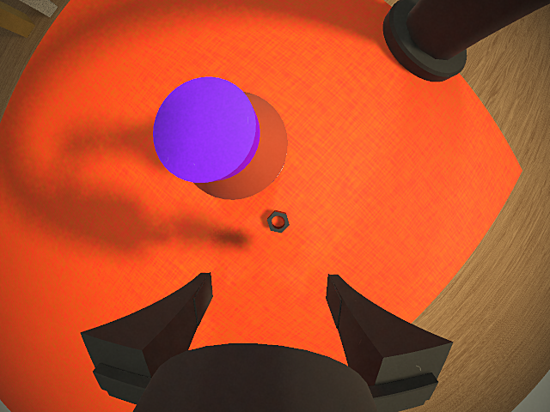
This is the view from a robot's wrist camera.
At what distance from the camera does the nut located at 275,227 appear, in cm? 20.2 cm.
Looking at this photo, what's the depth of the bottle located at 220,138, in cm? 6.4 cm.
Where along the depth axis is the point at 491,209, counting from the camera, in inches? 7.9 in.
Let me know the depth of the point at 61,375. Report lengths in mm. 259 mm.
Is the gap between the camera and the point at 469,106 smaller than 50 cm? Yep.
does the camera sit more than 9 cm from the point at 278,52 Yep.
